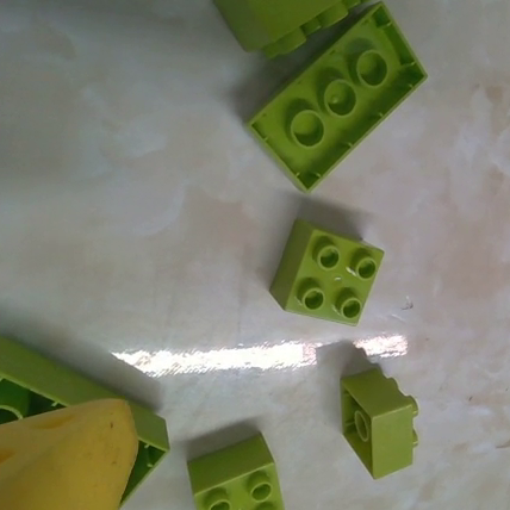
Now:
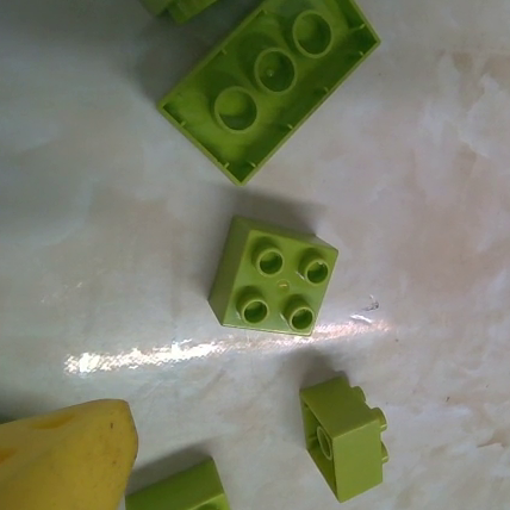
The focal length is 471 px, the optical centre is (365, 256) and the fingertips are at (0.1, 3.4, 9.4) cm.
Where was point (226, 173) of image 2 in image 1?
[295, 181]
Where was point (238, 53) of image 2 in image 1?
[312, 82]
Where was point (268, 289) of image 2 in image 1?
[324, 281]
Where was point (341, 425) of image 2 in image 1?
[379, 407]
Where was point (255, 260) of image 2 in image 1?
[316, 255]
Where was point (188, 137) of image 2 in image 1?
[267, 150]
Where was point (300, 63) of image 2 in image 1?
[361, 92]
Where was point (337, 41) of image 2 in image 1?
[392, 75]
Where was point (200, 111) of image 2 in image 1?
[279, 129]
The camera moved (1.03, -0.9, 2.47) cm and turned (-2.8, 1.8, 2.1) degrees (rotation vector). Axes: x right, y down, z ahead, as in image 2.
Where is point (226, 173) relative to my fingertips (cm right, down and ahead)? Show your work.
Same point in image 1: (295, 181)
Lens distortion: small
Corrected for the turn = (295, 181) rotated by (2.8, -1.8, -2.1) degrees = (276, 160)
Disparity in x = 276 − 226 = 50 px
Pixels from centre = 276 − 365 = -89 px
Depth = (focal length × move right − pixels from centre × move ahead) ÷ disparity = (471 × 1.03 − (-89) × 2.47) ÷ 50 = (485.13 − (-219.83)) ÷ 50 = 704.96 ÷ 50 = 14.1 cm
Right of the camera = (x − centre x) × depth ÷ focal length = (226 − 365) × 14.1 ÷ 471 = -4.2 cm
Down from the camera = (y − centre y) × depth ÷ focal length = (173 − 256) × 14.1 ÷ 471 = -2.5 cm
From the fingertips = (right, down, depth) − fingertips = (-4.2, -2.5, 14.1) − (0.1, 3.4, 9.4) = (-4.3, -5.9, 4.7) cm
Between the fingers? no
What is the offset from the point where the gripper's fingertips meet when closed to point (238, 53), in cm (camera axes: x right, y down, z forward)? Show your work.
Same point in image 1: (312, 82)
Lens distortion: small
Corrected for the turn = (312, 82) rotated by (2.8, -1.8, -2.1) degrees = (289, 57)
Disparity in x = 289 − 238 = 51 px
Pixels from centre = 289 − 365 = -76 px
Depth = (focal length × move right − pixels from centre × move ahead) ÷ disparity = (471 × 1.03 − (-76) × 2.47) ÷ 51 = (485.13 − (-187.72)) ÷ 51 = 672.85 ÷ 51 = 13.2 cm
Right of the camera = (x − centre x) × depth ÷ focal length = (238 − 365) × 13.2 ÷ 471 = -3.6 cm
Down from the camera = (y − centre y) × depth ÷ focal length = (53 − 256) × 13.2 ÷ 471 = -5.7 cm
From the fingertips = (right, down, depth) − fingertips = (-3.6, -5.7, 13.2) − (0.1, 3.4, 9.4) = (-3.7, -9.1, 3.8) cm
Between the fingers? no
